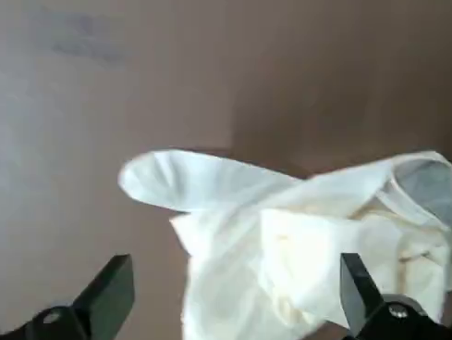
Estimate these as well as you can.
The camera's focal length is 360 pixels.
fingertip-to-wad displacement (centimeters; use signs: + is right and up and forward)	+3.5, +0.5, +1.5
